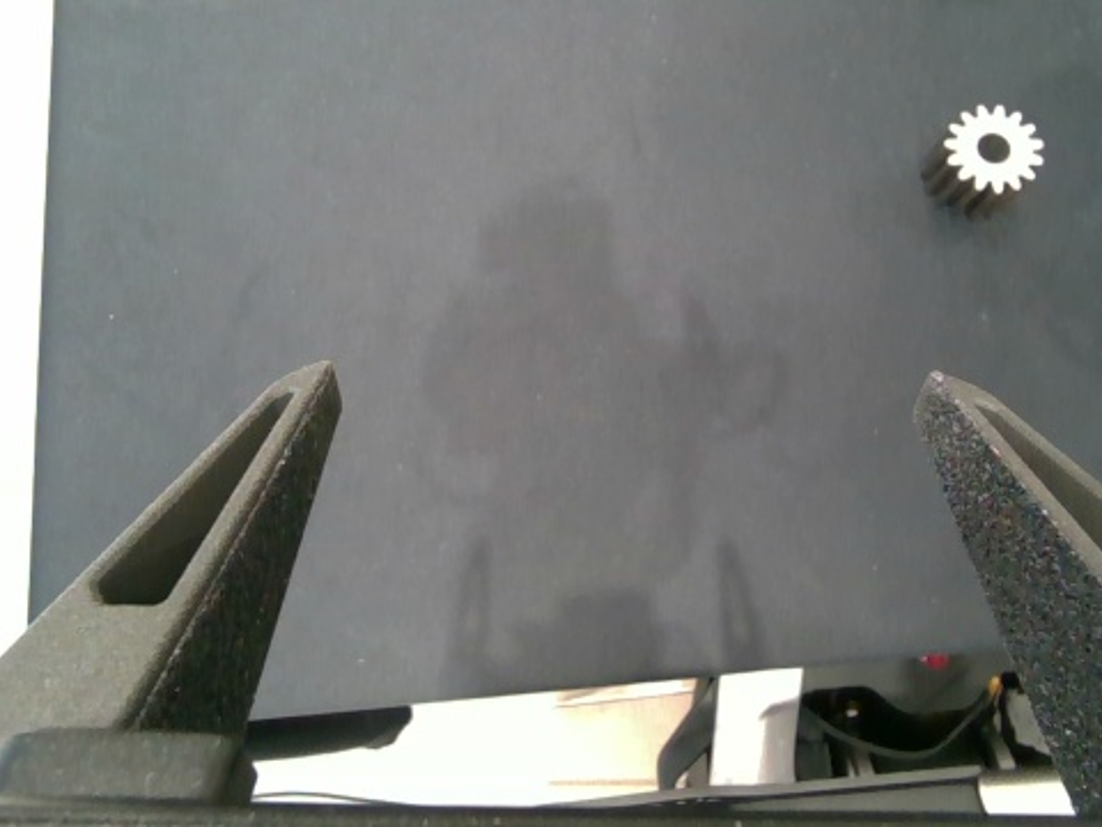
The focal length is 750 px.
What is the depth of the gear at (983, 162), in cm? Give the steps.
True size ≈ 3.9 cm
Opposite edges: (950, 129), (1014, 192)
Size in pixels = √((1014 - 950)² + (192 - 129)²) = 90 px
Depth = focal length · true size / size in pixels = 750 · 3.9 / 90 = 32.5 cm
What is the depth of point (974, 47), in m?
0.361
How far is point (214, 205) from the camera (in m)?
0.363
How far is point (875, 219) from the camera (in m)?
0.348
